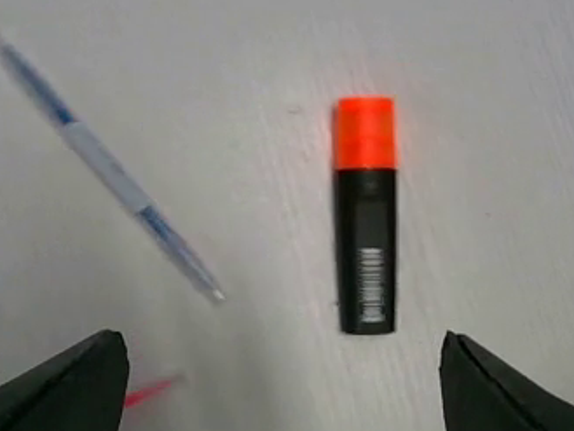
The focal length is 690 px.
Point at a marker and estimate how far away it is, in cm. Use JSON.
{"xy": [363, 121], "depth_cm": 29.8}
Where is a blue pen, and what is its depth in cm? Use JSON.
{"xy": [79, 138], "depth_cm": 30.2}
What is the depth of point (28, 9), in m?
0.301
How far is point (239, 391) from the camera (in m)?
0.306
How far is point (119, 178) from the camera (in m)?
0.303
